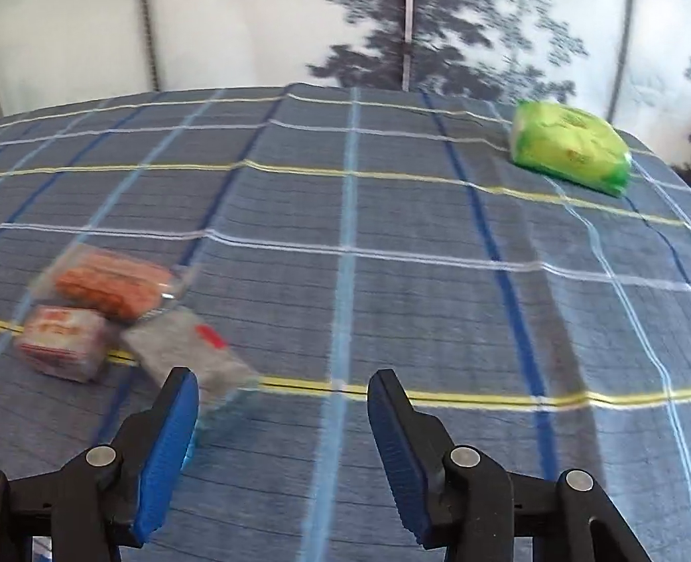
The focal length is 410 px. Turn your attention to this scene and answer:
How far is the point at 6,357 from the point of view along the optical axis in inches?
7.03

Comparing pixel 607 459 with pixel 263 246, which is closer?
pixel 607 459

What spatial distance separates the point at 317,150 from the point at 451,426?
0.295 metres

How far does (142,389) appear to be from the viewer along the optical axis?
17.9cm

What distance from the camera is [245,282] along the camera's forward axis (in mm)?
242

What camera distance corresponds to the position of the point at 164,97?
54.8 centimetres

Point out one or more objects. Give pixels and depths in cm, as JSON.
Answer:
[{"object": "grey packet", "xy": [193, 353], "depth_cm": 16.8}, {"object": "green packet", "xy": [571, 147], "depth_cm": 35.7}]

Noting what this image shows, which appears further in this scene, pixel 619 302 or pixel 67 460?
pixel 619 302

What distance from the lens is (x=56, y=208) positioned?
300mm

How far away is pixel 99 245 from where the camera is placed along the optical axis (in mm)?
262

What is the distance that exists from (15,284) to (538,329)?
35.3 centimetres

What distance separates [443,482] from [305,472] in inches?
3.94

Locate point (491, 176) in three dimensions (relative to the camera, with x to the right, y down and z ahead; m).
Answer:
(0.143, -0.097, 0.366)

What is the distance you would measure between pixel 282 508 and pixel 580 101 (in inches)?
35.72

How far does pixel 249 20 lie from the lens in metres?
0.618

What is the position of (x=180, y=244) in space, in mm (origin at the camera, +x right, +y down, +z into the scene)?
(-115, -25, 268)

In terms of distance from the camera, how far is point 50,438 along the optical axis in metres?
0.149

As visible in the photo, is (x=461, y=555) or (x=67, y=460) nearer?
(x=461, y=555)
